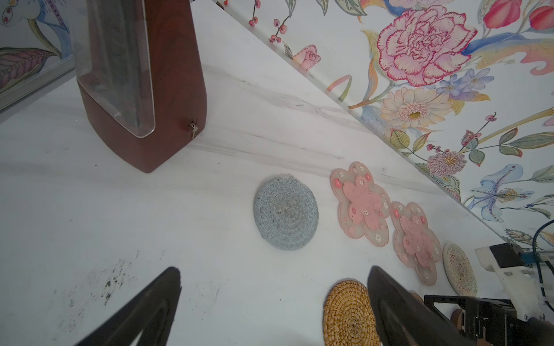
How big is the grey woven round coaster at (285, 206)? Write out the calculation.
Actual size: about 10.3 cm
Edges: (286, 176), (286, 249)
Size in pixels = 249 - 176 = 73 px
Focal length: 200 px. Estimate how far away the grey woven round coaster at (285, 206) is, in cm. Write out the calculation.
Depth = focal length * actual size / size in pixels = 200 * 10.3 / 73 = 28.2 cm
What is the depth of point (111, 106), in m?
0.18
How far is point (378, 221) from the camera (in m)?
0.37
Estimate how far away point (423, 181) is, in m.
0.50
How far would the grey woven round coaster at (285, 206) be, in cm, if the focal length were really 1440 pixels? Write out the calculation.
Depth = focal length * actual size / size in pixels = 1440 * 10.3 / 73 = 203.2 cm
